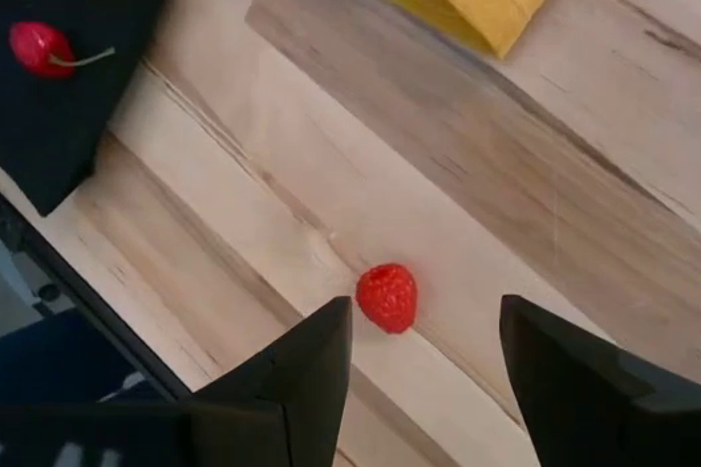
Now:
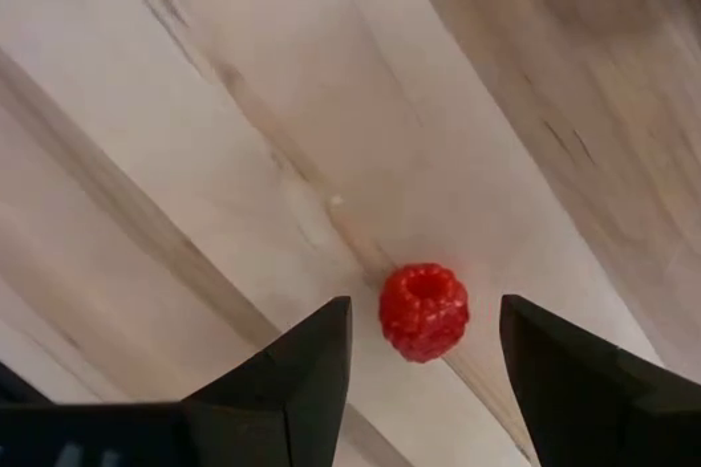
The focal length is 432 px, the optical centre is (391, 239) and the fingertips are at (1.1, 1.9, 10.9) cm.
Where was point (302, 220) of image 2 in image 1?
[317, 253]
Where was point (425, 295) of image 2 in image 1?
[380, 279]
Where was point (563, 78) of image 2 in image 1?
[434, 132]
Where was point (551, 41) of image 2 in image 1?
[419, 114]
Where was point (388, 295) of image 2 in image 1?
[360, 285]
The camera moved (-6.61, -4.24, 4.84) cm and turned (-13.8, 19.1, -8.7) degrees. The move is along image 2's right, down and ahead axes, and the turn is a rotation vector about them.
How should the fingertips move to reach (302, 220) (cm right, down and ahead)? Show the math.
Same point in image 1: (317, 253)
Lens distortion: small
Corrected for the turn = (317, 253) rotated by (13.8, -19.1, 8.7) degrees = (156, 116)
Shift in x = 156 − 302 = -146 px
Pixels from centre = 156 − 391 = -235 px
Depth = (focal length × move right − pixels from centre × move ahead) ÷ shift = (432 × (-6.61) − (-235) × 4.84) ÷ (-146) = (-2855.52 − (-1137.4)) ÷ (-146) = -1718.12 ÷ (-146) = 11.8 cm
Right of the camera = (x − centre x) × depth ÷ focal length = (302 − 391) × 11.8 ÷ 432 = -2.4 cm
Down from the camera = (y − centre y) × depth ÷ focal length = (220 − 239) × 11.8 ÷ 432 = -0.5 cm
From the fingertips = (right, down, depth) − fingertips = (-2.4, -0.5, 11.8) − (1.1, 1.9, 10.9) = (-3.5, -2.4, 0.9) cm
Between the fingers? no
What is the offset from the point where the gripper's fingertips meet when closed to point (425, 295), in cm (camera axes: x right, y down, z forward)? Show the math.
Same point in image 1: (380, 279)
Lens distortion: small
Corrected for the turn = (380, 279) rotated by (13.8, -19.1, 8.7) degrees = (230, 159)
Shift in x = 230 − 425 = -195 px
Pixels from centre = 230 − 391 = -161 px
Depth = (focal length × move right − pixels from centre × move ahead) ÷ shift = (432 × (-6.61) − (-161) × 4.84) ÷ (-195) = (-2855.52 − (-779.24)) ÷ (-195) = -2076.28 ÷ (-195) = 10.6 cm
Right of the camera = (x − centre x) × depth ÷ focal length = (425 − 391) × 10.6 ÷ 432 = 0.8 cm
Down from the camera = (y − centre y) × depth ÷ focal length = (295 − 239) × 10.6 ÷ 432 = 1.4 cm
From the fingertips = (right, down, depth) − fingertips = (0.8, 1.4, 10.6) − (1.1, 1.9, 10.9) = (-0.3, -0.5, -0.3) cm
Between the fingers? yes
